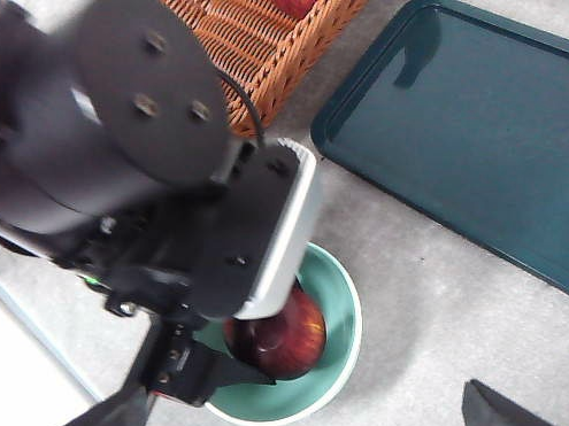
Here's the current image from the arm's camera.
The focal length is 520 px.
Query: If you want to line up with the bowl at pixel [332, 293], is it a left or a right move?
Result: right
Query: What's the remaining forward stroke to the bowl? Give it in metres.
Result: about 0.202 m
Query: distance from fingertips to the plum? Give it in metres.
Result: about 0.184 m
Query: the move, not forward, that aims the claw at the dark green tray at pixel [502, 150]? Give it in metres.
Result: 0.138 m right / 0.021 m up
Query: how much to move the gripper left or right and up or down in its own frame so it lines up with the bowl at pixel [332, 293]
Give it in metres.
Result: 0.018 m right / 0.060 m down
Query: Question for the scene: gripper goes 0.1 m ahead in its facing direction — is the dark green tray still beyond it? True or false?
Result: true
